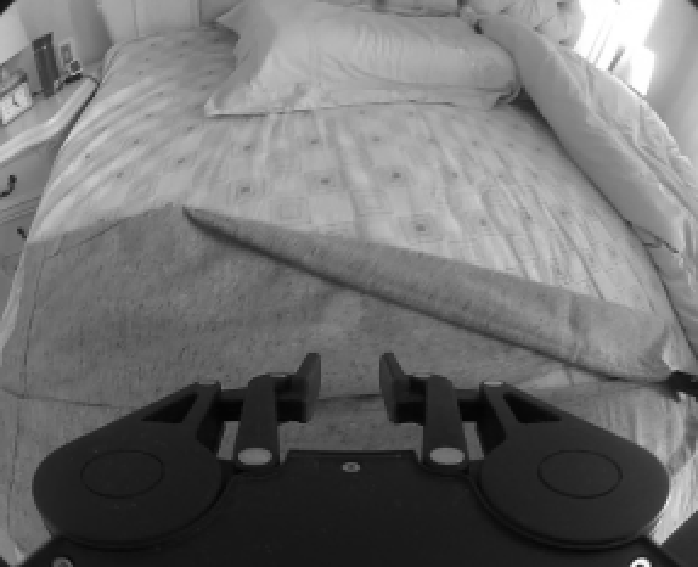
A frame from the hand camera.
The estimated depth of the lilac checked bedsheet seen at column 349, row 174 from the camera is 0.343 m.
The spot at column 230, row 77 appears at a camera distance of 0.428 m.
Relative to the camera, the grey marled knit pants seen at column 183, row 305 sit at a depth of 0.213 m.
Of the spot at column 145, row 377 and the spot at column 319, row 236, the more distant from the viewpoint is the spot at column 319, row 236.
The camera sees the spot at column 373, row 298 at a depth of 0.248 m.
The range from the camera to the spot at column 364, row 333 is 0.227 m.
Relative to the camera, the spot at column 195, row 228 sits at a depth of 0.253 m.
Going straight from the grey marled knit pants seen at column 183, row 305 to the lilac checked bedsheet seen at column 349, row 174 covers 0.220 m.
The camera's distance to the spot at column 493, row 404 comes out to 0.079 m.
